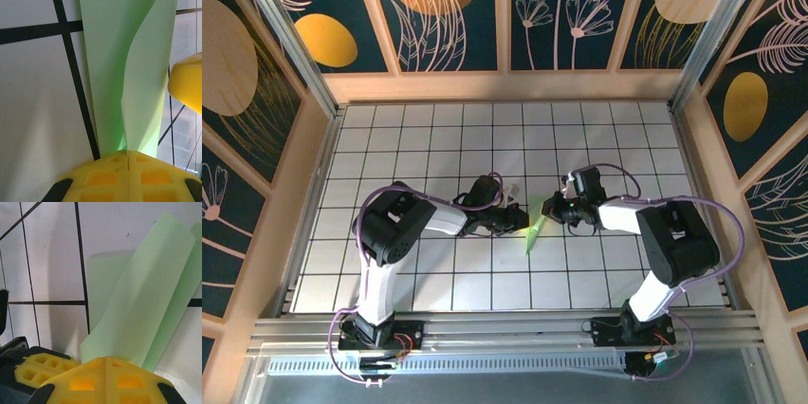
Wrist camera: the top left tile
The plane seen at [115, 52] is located 5.6 cm from the end effector's fingertips.
